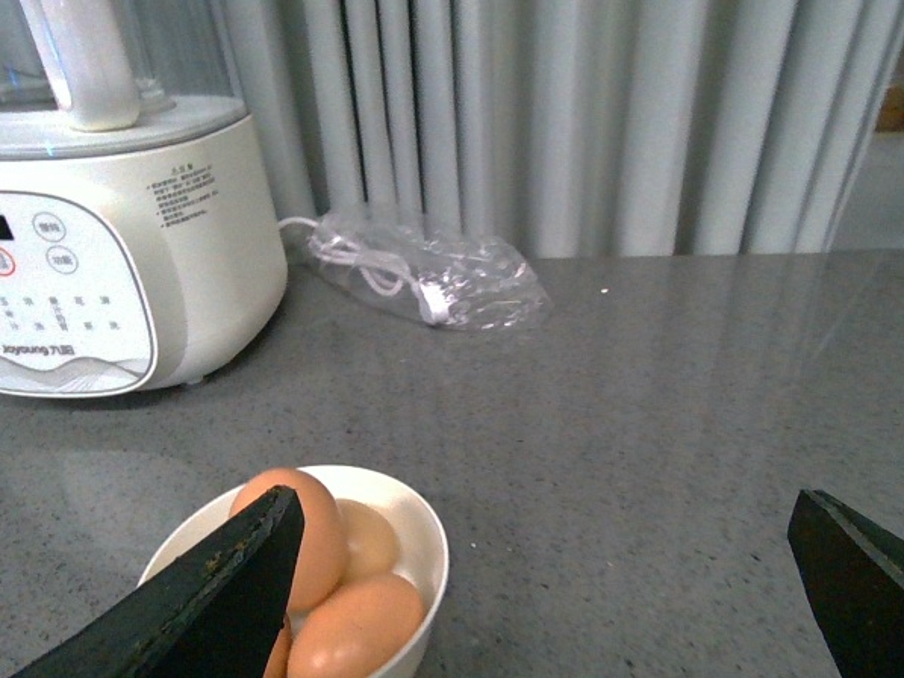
> Which way to the egg at (352, 634) from the tool tip, left or right?
Options: right | left
left
> Should the gripper go up or down in the onboard camera view so it's aimed squarely at the egg at (352, 634)?
Options: down | up
down
> Along the approach direction, how far must the gripper still advance to reach the egg at (352, 634)?
Options: 2.4 inches | 4.2 inches | 1.4 inches
2.4 inches
